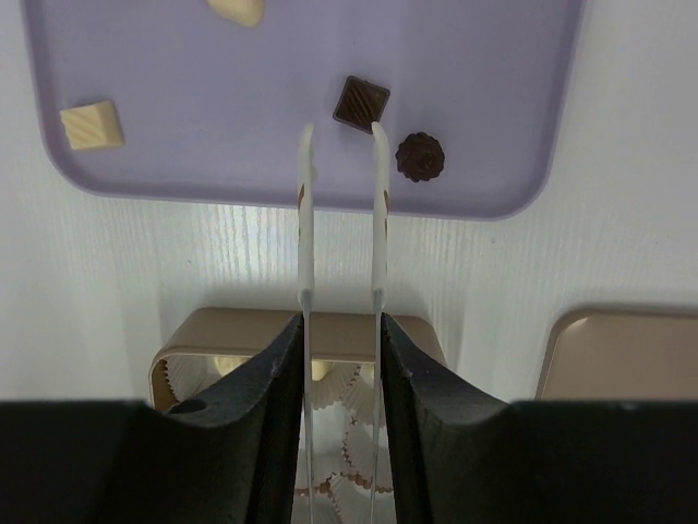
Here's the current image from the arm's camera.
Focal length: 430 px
The spot at [321, 221] is how far from the camera (centimetres)? Roughly is fine.

28 cm.

Based on this photo, what's the distance between the spot at [387, 287] and the tan cube near [91, 124] (centimetres)? Roughly is fine.

21 cm.

What's the camera's distance to the tan cube near [91, 124] (centimetres)? Roughly is fine.

25 cm.

Depth of the spot at [244, 110] from the viewer (centimetres)? Roughly is fine.

26 cm.

